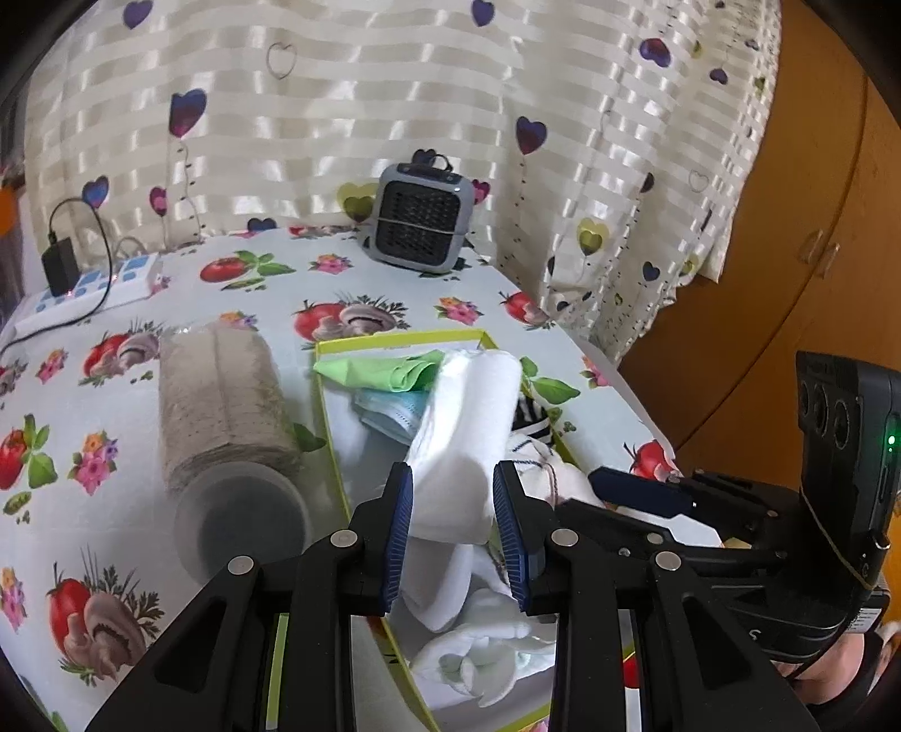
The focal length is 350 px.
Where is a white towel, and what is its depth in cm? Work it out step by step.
Position in the image: (458, 446)
Opposite edges: (416, 435), (504, 453)
Size in pixels = √((504 − 416)² + (453 − 435)²) = 90 px
Actual size ≈ 4.0 cm
Depth = focal length × actual size / size in pixels = 350 × 4.0 / 90 = 15.6 cm
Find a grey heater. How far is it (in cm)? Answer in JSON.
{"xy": [417, 227], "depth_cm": 38.2}
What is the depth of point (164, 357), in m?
0.174
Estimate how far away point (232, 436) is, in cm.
14.6
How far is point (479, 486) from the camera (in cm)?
13.9
